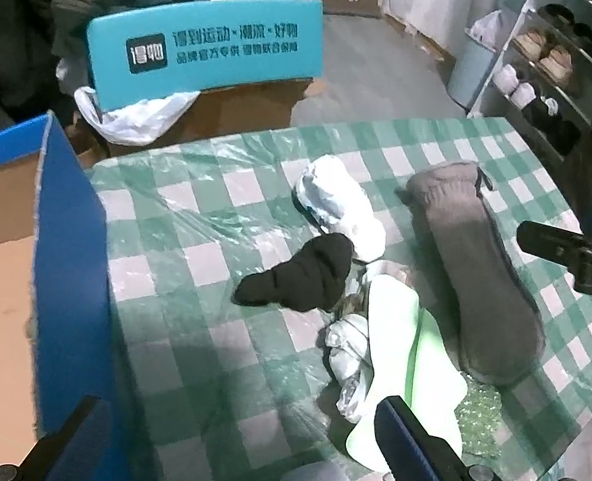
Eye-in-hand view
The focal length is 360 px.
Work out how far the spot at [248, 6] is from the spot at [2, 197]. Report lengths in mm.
405 mm
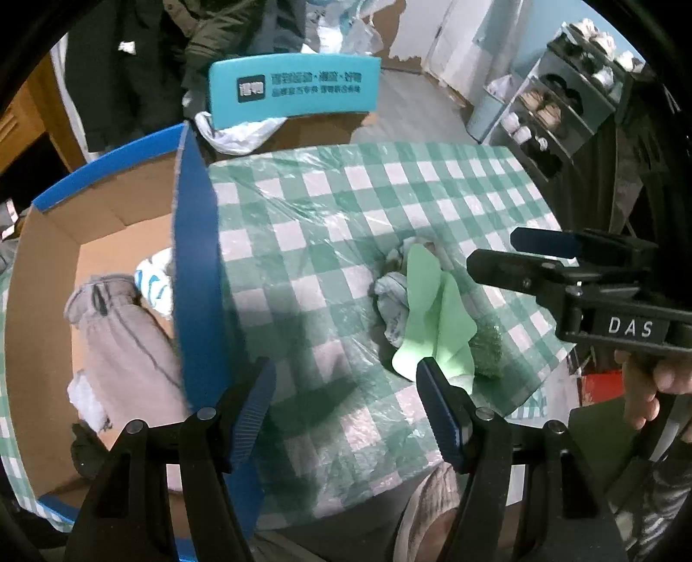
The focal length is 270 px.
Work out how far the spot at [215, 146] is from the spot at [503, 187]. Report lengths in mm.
538 mm
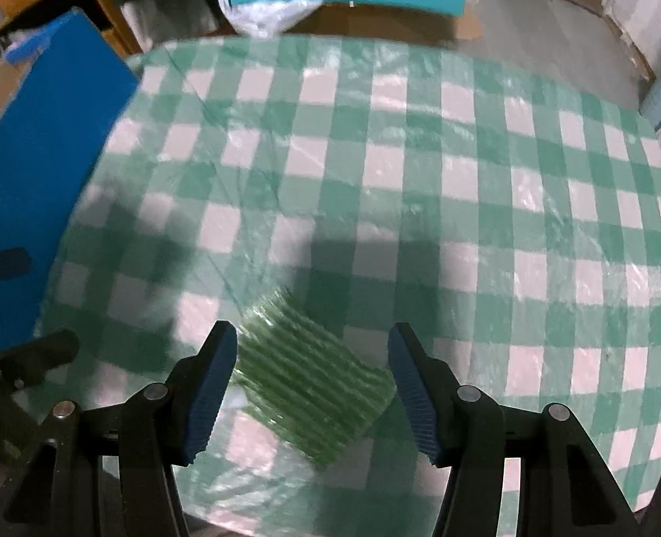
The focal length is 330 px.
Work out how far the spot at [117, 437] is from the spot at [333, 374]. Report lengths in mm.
147 mm
